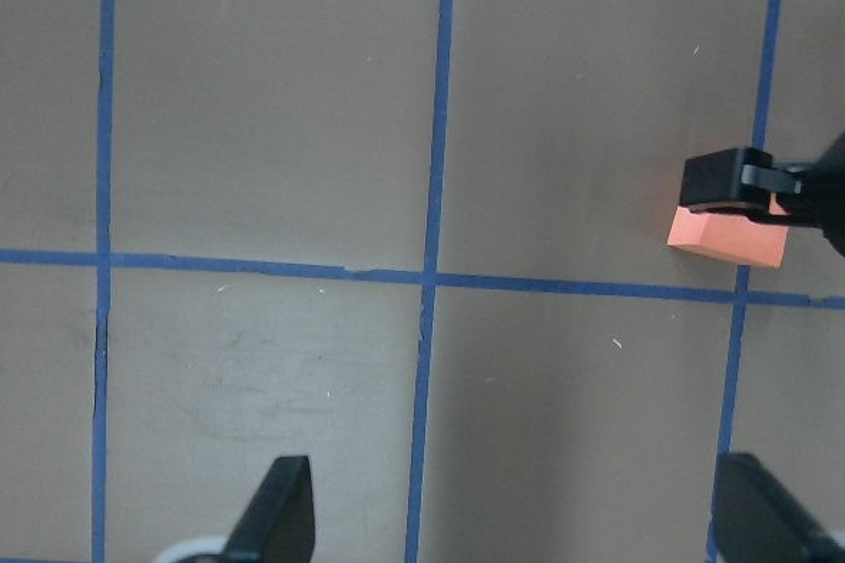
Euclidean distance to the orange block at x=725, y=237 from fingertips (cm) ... 34.1
